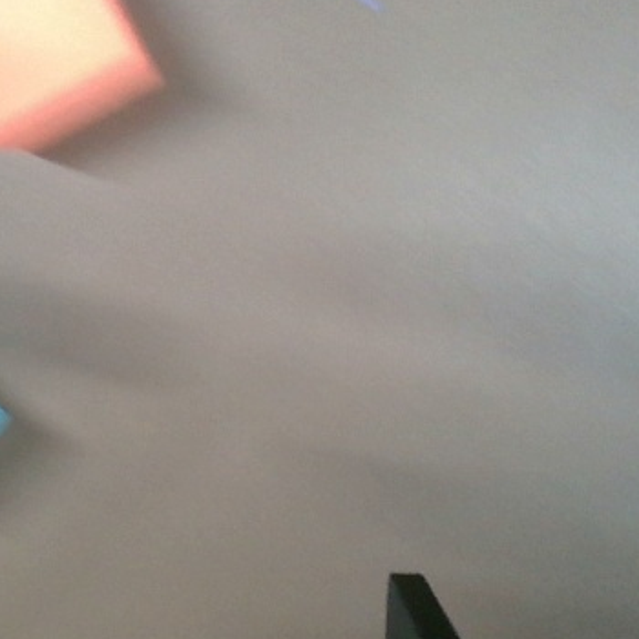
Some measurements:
**Question:** If the gripper was sweeping rightward in the camera view to line up with the loose orange block at (10, 20) and stopped now, which describes its error, stopped short or overshot?
A. overshot
B. stopped short
**Answer:** A. overshot

**Question:** Which word, right or left, makes 'the loose orange block at (10, 20) is not to the ___ of the gripper' false from the camera's view?
A. right
B. left
**Answer:** B. left

